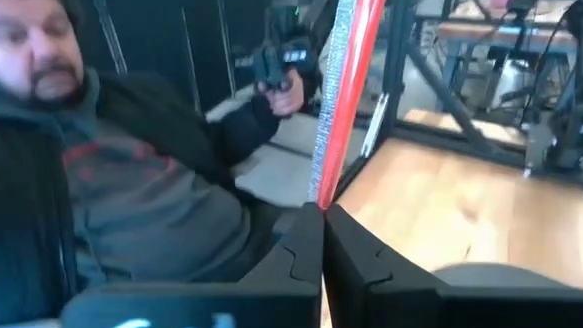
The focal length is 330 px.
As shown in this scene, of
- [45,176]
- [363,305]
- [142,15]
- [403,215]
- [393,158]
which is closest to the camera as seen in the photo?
[363,305]

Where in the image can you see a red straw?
[343, 80]

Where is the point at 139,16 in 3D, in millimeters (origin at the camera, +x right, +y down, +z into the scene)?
(-826, -800, 1738)

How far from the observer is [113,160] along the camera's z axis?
1.865 ft

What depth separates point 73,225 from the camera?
0.51 meters

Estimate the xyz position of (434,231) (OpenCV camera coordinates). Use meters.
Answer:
(0.260, 0.123, 0.587)

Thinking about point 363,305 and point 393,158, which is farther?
point 393,158

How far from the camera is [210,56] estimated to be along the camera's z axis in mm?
2157

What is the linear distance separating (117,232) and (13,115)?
0.768 ft

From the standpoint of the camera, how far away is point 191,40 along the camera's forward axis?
2.03 metres

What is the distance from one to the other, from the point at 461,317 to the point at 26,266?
0.61 m

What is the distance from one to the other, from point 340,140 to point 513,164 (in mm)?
762

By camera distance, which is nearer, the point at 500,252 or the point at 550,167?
the point at 500,252

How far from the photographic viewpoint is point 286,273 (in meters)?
0.06

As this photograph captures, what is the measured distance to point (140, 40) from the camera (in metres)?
1.77

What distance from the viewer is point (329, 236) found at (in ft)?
0.28

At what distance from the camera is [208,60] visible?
2.15 metres

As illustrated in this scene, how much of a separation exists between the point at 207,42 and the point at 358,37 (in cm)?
223.6
